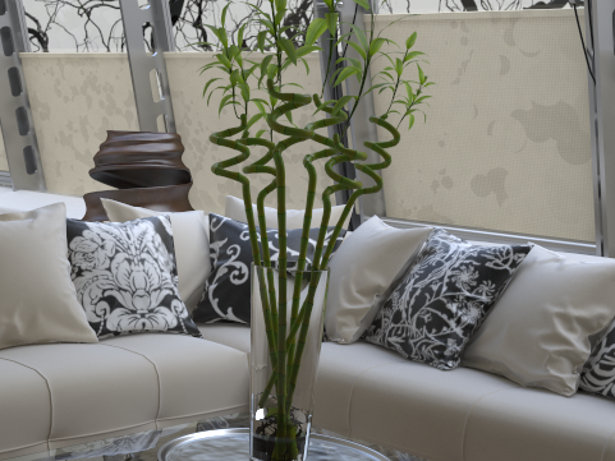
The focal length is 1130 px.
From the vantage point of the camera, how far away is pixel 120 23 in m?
7.37

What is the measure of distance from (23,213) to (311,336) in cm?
169

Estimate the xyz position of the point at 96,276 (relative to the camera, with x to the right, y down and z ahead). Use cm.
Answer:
(-78, 17, 415)

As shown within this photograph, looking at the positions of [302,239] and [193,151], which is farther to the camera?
[193,151]

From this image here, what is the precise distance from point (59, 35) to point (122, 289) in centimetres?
412

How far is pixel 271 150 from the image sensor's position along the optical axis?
2932 millimetres

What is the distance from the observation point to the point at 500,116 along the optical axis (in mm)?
5667

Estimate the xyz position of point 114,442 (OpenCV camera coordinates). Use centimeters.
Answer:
(-52, 57, 300)

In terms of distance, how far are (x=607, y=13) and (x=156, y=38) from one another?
309cm

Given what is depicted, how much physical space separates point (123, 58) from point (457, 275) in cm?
388

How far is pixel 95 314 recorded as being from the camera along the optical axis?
411 centimetres

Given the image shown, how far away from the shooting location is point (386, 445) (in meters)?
3.82

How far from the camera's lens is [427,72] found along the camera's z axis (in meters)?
5.86

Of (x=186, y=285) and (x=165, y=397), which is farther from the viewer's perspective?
(x=186, y=285)

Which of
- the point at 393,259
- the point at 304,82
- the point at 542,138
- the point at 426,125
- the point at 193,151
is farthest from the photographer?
the point at 193,151

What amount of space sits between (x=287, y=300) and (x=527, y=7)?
10.3 feet

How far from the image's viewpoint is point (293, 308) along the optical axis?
279 cm

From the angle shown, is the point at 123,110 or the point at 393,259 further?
the point at 123,110

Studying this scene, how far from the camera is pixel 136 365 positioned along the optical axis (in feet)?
12.5

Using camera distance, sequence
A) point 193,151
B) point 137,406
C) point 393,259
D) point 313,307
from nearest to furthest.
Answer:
point 313,307, point 137,406, point 393,259, point 193,151

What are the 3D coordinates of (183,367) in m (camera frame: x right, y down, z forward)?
(-0.44, 0.48, 3.96)

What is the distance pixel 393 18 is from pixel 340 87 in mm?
476

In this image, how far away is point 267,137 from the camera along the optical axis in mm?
6735
